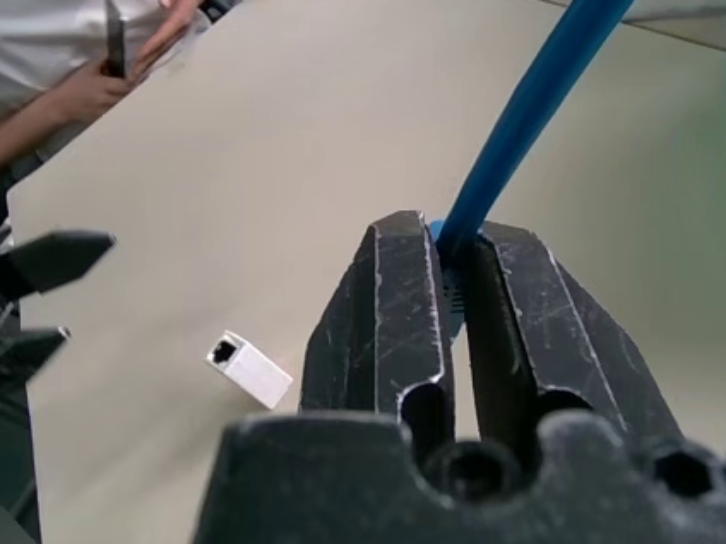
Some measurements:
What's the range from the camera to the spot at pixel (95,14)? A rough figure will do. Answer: approx. 91 centimeters
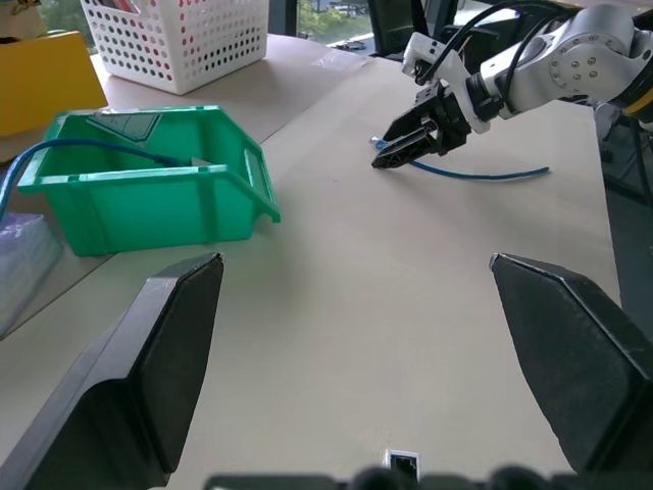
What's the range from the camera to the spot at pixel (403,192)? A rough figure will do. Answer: approx. 42 centimeters
